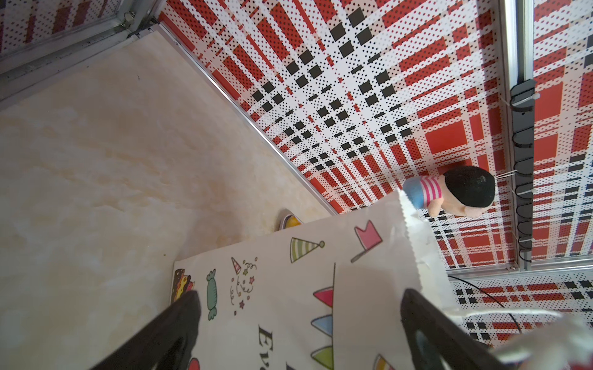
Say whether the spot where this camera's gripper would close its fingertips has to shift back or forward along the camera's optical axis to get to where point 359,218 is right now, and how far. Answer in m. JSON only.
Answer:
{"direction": "forward", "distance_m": 0.038}

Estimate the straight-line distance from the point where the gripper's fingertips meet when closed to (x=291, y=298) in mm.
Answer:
52

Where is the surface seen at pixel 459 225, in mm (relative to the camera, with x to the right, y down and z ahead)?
(524, 132, 682)

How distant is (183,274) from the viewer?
23.6 centimetres

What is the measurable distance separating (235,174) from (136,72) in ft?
0.649

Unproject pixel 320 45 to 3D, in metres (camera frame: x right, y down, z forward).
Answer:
(0.038, -0.233, 0.376)

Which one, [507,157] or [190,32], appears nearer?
[190,32]

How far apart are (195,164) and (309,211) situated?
0.311m

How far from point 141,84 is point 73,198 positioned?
6.86 inches

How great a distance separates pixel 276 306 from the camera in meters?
0.146

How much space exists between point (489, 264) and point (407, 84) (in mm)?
811

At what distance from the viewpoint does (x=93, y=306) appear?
0.634ft

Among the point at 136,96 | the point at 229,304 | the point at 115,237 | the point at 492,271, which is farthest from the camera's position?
the point at 492,271

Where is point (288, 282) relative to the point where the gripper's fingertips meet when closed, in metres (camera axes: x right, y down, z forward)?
(-0.008, 0.016, 0.052)

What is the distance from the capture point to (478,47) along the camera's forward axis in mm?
337

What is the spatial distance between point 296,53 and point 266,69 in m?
0.072

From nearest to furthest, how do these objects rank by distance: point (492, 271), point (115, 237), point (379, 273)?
1. point (379, 273)
2. point (115, 237)
3. point (492, 271)

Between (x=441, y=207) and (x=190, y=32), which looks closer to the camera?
(x=190, y=32)

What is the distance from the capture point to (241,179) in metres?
0.394

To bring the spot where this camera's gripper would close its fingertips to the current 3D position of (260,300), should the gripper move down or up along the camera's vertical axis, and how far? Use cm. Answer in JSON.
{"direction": "down", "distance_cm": 3.3}

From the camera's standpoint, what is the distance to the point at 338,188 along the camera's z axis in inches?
26.13

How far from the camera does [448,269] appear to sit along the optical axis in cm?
88.2

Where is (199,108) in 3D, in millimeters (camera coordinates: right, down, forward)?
(-176, -124, 368)

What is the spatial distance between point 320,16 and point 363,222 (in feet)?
1.161

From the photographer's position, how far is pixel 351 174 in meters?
0.608

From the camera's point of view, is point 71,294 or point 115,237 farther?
point 115,237

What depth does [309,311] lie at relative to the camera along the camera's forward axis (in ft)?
0.425
